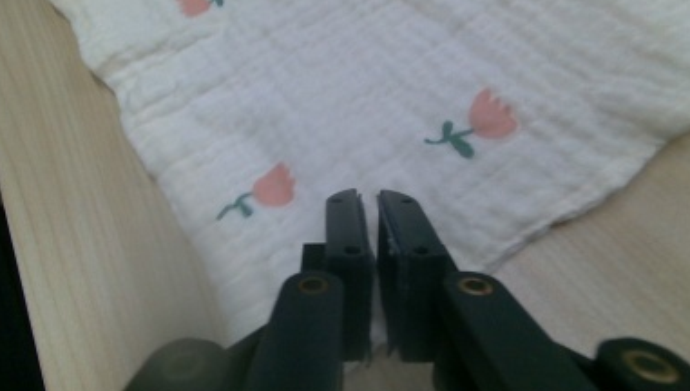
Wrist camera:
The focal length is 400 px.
1. depth of the spot at (267, 303)
Approximately 96 mm.
2. How far is the spot at (20, 196) from where the picture was taken?
Approximately 144 mm.
3. Does the spot at (258, 95) appear deeper in the image than the spot at (618, 154)?
Yes.
4. need distance the spot at (267, 303) to the spot at (153, 214)
Approximately 62 mm.
5. The spot at (80, 145) is less than 60 mm from camera, true?
No.
